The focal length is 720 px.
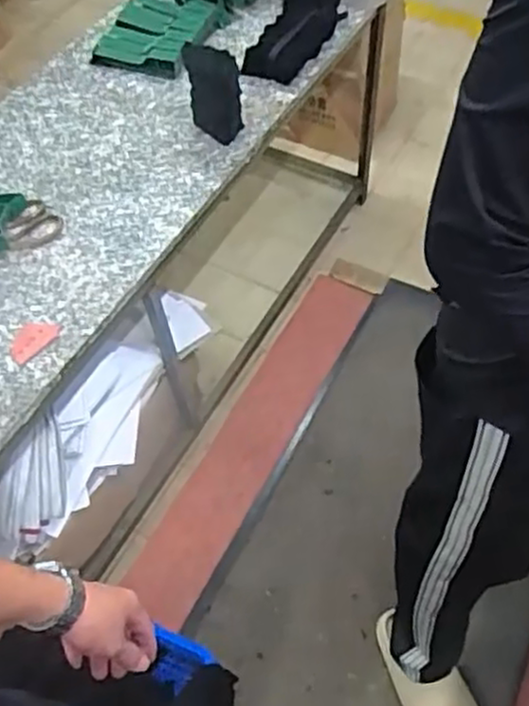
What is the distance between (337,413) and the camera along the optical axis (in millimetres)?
1682

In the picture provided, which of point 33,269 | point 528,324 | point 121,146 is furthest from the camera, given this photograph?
point 121,146

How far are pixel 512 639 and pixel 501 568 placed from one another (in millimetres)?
347

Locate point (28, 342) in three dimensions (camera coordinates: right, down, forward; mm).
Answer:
(-371, -17, 1154)

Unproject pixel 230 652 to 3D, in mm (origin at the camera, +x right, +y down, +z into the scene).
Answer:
(-64, 589, 1405)

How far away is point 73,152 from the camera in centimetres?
140.1

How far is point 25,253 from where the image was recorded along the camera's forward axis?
1259mm

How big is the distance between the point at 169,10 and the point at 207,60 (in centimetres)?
31.5

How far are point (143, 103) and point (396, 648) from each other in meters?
1.149

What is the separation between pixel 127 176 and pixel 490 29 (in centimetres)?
101.4

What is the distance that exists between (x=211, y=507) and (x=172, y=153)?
2.527ft

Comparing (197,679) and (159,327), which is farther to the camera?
(159,327)

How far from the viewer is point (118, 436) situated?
1.444m

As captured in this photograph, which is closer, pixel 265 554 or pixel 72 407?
pixel 72 407

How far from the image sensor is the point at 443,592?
1.044m

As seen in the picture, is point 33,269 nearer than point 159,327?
Yes

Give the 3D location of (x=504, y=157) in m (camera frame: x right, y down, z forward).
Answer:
(0.149, -0.120, 0.439)

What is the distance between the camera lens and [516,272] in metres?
0.498

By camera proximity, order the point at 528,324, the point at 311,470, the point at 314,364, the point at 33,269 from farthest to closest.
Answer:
1. the point at 314,364
2. the point at 311,470
3. the point at 33,269
4. the point at 528,324

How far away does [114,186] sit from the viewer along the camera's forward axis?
52.86 inches

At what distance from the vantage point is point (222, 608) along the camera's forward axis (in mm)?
1462

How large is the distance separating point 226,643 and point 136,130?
1027 millimetres

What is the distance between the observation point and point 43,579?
606 mm
